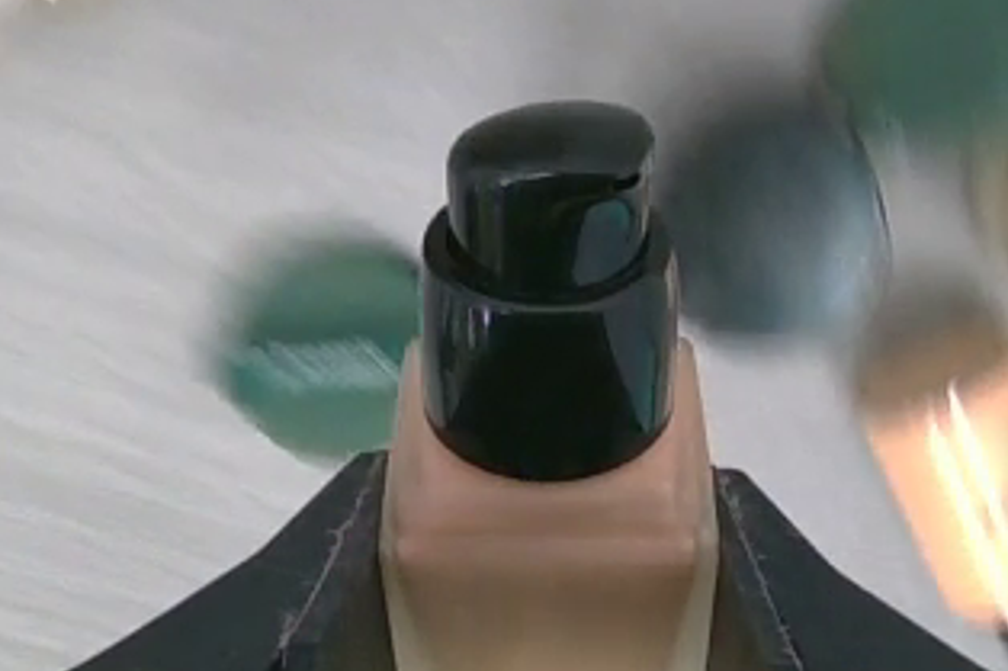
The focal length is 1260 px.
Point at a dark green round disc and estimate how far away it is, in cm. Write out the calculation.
Location: (316, 335)
Edges: (289, 450), (342, 238)
Apparent size = √((342 − 289)² + (450 − 238)²) = 219 px
Actual size ≈ 4.9 cm
Depth = focal length × actual size ÷ apparent size = 1260 × 4.9 ÷ 219 = 28.2 cm
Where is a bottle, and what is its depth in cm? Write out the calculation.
Location: (553, 540)
Edges: (386, 499), (711, 499)
Apparent size = 711 − 386 = 325 px
Actual size ≈ 3.0 cm
Depth = focal length × actual size ÷ apparent size = 1260 × 3.0 ÷ 325 = 11.6 cm
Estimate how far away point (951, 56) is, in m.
0.228
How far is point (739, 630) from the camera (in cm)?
10.3
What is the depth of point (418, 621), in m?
0.118
